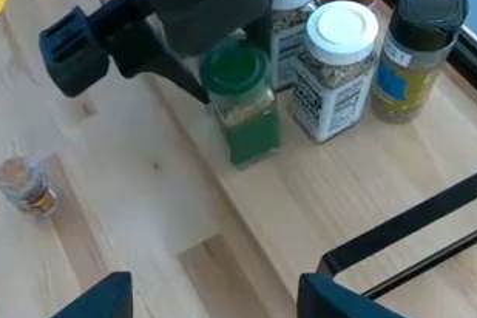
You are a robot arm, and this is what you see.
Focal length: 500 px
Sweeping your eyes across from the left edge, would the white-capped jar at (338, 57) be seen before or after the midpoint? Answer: After.
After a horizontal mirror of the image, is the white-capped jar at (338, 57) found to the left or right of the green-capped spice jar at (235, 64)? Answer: Left.
